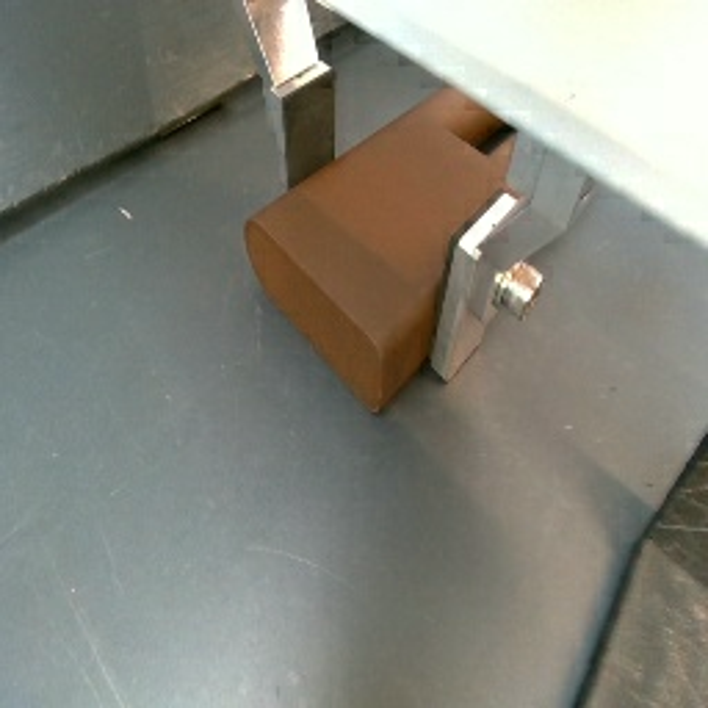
Compute the depth of the spot at pixel x=383, y=64 in camera coordinates. (in centimetres) Just the number.

23.6

camera to the spot at pixel x=194, y=322 distance pls
(in centimetres) Just the number.

14.4

Answer this for the image: the spot at pixel x=59, y=150 closer to the camera than the spot at pixel x=131, y=347?

nope

